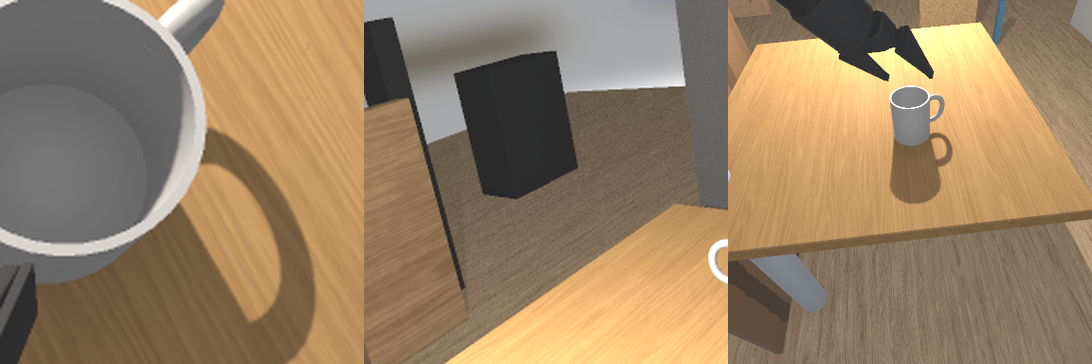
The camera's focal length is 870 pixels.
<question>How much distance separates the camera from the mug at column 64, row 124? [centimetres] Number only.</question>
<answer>32.5</answer>
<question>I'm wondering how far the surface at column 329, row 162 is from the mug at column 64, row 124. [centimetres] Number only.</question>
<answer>10.5</answer>
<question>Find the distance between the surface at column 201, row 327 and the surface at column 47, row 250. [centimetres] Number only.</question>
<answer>11.0</answer>
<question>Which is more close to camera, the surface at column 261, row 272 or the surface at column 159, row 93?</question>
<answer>surface at column 159, row 93</answer>
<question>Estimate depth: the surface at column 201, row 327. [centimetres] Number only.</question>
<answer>32.4</answer>
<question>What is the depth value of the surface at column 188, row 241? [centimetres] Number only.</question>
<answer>33.0</answer>
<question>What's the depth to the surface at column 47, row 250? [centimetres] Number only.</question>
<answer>23.0</answer>
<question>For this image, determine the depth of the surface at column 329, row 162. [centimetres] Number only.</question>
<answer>34.7</answer>
